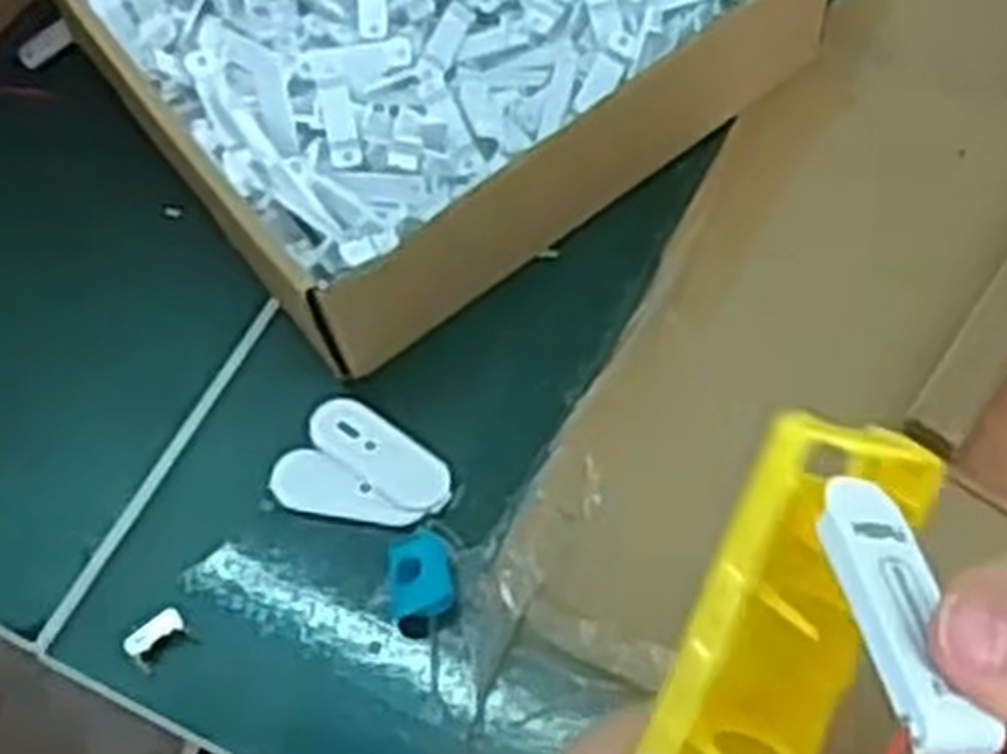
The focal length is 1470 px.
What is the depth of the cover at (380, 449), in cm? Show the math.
Endpoints: (316, 408), (446, 505)
True size ≈ 5.0 cm
Size in the image = √((446 − 316)² + (505 − 408)²) = 162 px
Distance = focal length × true size ÷ size in the image = 1470 × 5.0 ÷ 162 = 45.4 cm
